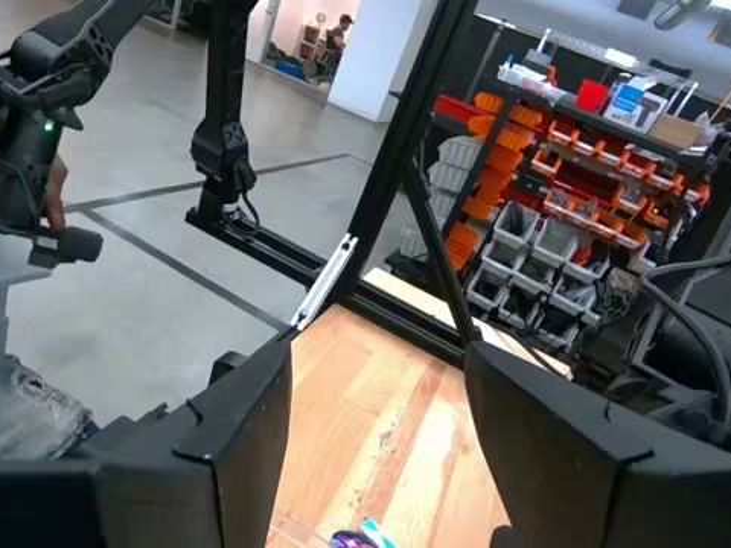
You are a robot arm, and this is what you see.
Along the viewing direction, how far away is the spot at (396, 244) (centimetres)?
About 309.4 cm
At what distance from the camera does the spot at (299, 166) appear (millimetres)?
About 4030 mm
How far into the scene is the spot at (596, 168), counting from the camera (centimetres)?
About 208.9 cm
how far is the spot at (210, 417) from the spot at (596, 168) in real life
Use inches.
About 90.1 in
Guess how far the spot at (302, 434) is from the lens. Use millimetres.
About 484 mm
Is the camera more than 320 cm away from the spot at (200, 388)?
Nope
